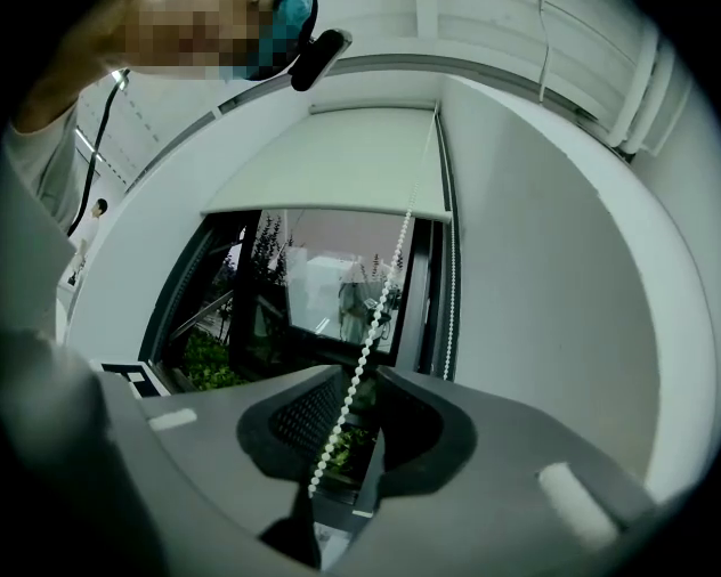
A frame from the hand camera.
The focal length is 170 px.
Input: Is it the case that the spot at (476, 165) is closer to the camera than the spot at (488, 172)?
(A) No (B) Yes
Output: A
Input: How far does the spot at (308, 376) sit from the spot at (430, 398)?
(A) 6.2 cm (B) 13.3 cm
Output: A
Input: camera to the spot at (430, 398) distance pls
(A) 2.5 cm (B) 6.4 cm (C) 10.1 cm (D) 4.0 cm
Output: B
Input: Say which is more distant from the camera: the spot at (329, 396) or the spot at (415, 303).
(A) the spot at (415, 303) (B) the spot at (329, 396)
Output: A
Input: what is distance between the spot at (488, 172) and the spot at (329, 396)
(A) 52.4 cm (B) 31.2 cm
Output: B
Input: what is distance of the spot at (261, 324) to the camera
(A) 61.2 cm (B) 29.5 cm
Output: A
